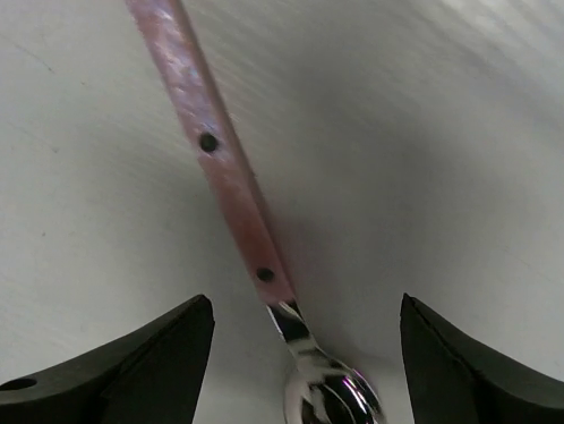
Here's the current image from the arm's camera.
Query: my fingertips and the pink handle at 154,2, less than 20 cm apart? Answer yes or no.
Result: yes
